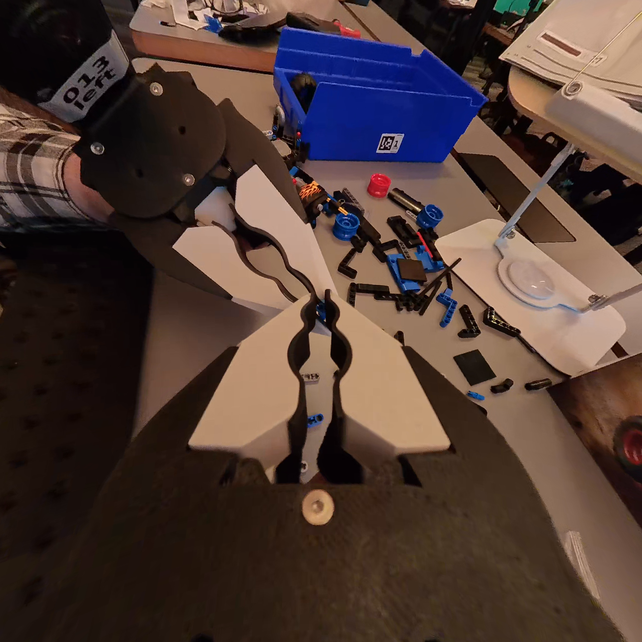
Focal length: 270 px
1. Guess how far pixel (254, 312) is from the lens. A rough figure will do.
around 27 cm
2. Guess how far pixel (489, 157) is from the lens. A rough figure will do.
around 55 cm
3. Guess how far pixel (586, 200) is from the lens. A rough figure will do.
around 187 cm
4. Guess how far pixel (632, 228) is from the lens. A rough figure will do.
around 154 cm
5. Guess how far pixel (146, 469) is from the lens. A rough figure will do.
around 6 cm
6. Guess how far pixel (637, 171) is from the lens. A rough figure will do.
around 22 cm
